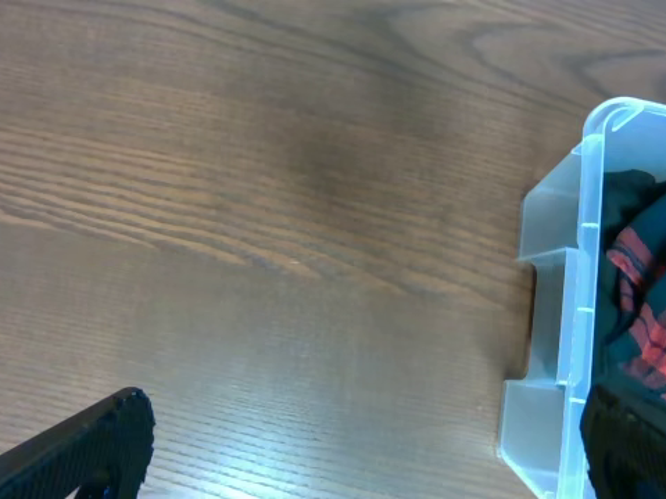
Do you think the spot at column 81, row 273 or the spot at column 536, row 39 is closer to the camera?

I'd say the spot at column 81, row 273.

